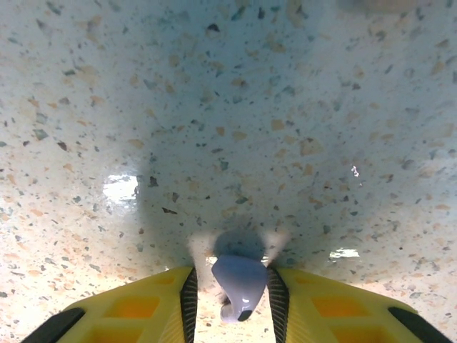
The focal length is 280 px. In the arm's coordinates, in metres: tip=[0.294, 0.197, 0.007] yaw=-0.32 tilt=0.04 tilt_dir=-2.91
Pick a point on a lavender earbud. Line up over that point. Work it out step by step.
Lavender earbud: at (241, 276)
Spot straight below the gripper: (233, 278)
Gap right in the picture ≈ 0.003 m
Gap up in the picture ≈ 0.010 m
Picture right, in the arm's axes = (cos(yaw), sin(yaw)) = (cos(-0.32), sin(-0.32)) = (0.949, -0.315)
Picture up, in the arm's axes = (-sin(yaw), cos(yaw)) = (0.315, 0.949)
Move = gap right × picture right + gap up × picture up = 0.003 × (0.949, -0.315) + 0.010 × (0.315, 0.949) = (0.006, 0.009) m
Target = tip + move = (0.294, 0.197) + (0.006, 0.009) = (0.300, 0.206) m
Distance to move = √(0.006² + 0.009²) = 0.011 m
Lined up before the move (within 0.02 m)? 0.011 < 0.02, so yes
